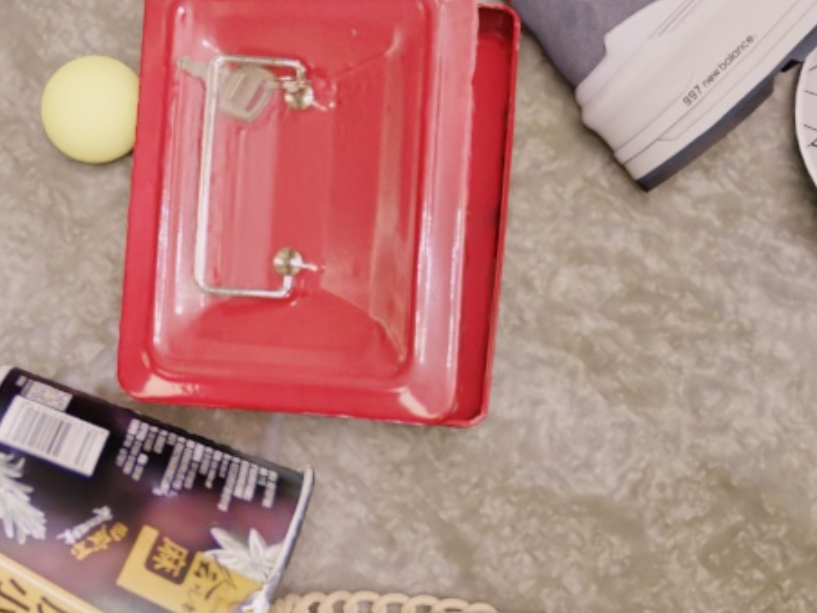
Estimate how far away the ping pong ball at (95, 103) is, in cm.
61.8
